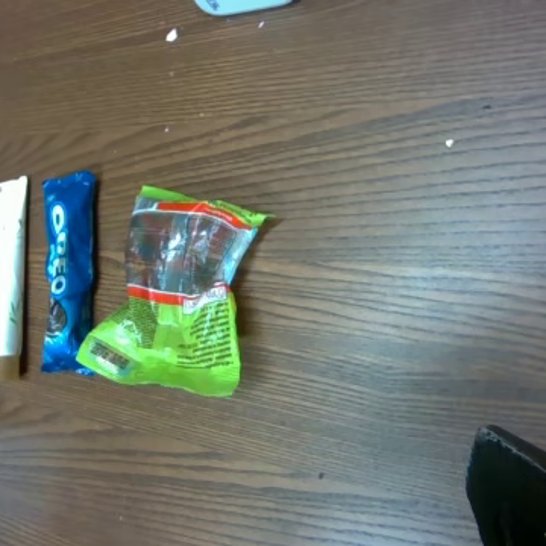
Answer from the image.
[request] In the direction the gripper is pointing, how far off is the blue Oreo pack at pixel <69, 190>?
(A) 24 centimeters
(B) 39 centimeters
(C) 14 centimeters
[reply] B
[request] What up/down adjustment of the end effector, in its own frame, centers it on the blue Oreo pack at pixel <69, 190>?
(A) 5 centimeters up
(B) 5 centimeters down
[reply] B
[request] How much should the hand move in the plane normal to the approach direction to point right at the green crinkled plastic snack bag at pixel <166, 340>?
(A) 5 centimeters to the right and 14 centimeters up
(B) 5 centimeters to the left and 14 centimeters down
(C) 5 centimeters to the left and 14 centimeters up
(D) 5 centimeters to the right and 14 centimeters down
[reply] B
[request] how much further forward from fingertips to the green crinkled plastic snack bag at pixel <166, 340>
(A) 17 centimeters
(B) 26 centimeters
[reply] B
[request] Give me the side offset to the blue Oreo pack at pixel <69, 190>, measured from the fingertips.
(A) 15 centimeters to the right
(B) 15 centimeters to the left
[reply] B
